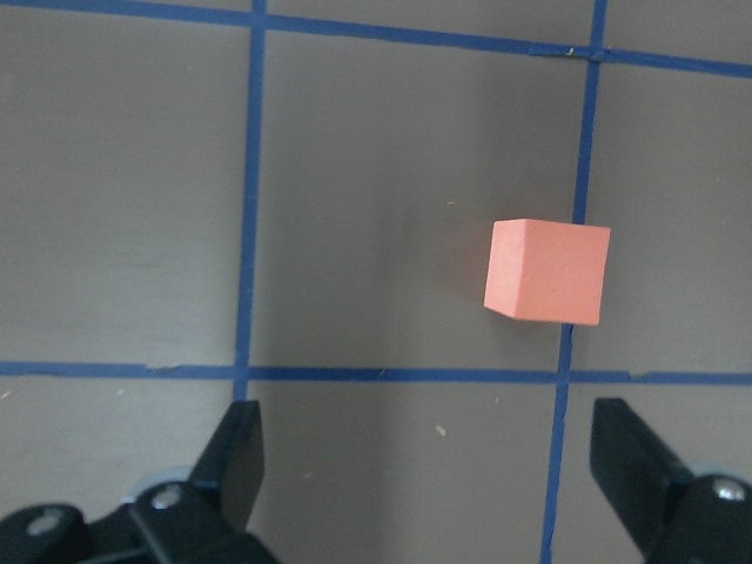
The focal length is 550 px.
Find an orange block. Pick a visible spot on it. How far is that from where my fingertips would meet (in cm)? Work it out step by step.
Where the fingertips would meet: pixel (425, 413), depth: about 15.9 cm
Orange block: pixel (546, 264), depth: about 34.6 cm
Ahead = object depth - fingertip depth = 34.6 - 15.9 = 18.7 cm
Right of the fingertips: about 9.0 cm
Down from the fingertips: about -4.8 cm
Distance = sqrt(ahead^2 + right^2 + down^2) = sqrt(18.7^2 + 9.0^2 + (-4.8)^2) = 21.3 cm
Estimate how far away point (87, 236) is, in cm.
36.5
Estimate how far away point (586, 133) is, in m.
0.405
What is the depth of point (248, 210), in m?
0.378
